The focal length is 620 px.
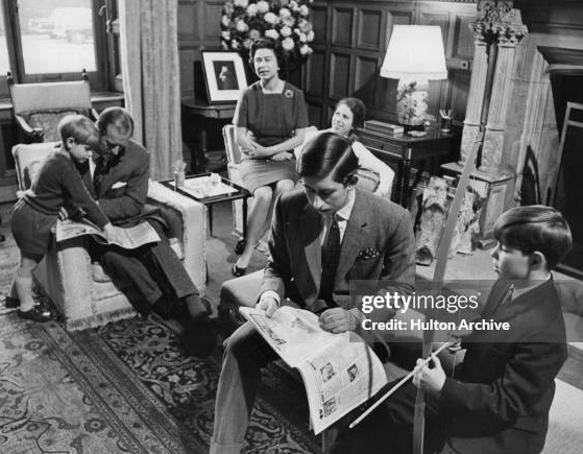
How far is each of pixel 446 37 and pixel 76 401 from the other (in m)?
3.36

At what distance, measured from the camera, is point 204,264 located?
3.17 m

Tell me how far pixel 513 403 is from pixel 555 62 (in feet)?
9.47

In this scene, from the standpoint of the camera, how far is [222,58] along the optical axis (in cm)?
512

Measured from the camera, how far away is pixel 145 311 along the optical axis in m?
3.06

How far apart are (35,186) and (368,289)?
1652 millimetres

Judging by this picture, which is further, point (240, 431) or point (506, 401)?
point (240, 431)

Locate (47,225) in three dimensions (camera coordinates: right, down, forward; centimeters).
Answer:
(-110, 0, 281)

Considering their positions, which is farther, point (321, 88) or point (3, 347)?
point (321, 88)

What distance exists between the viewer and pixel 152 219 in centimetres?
302

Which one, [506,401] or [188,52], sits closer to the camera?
[506,401]

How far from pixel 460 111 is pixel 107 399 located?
10.2 feet

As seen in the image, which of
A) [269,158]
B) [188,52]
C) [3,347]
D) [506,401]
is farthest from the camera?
[188,52]

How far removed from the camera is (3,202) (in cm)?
465

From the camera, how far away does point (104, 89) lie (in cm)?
523

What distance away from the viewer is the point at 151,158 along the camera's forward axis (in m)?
5.02

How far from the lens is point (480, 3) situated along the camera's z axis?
3.76 m

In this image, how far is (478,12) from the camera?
150 inches

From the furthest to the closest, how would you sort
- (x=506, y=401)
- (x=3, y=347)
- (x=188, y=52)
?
(x=188, y=52), (x=3, y=347), (x=506, y=401)

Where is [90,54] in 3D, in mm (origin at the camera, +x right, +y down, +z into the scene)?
(-1648, -1409, 5083)

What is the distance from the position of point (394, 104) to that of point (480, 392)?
3598 mm

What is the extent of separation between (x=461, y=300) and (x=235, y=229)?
2077mm

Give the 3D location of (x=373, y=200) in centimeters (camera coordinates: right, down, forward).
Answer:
(27, -8, 200)
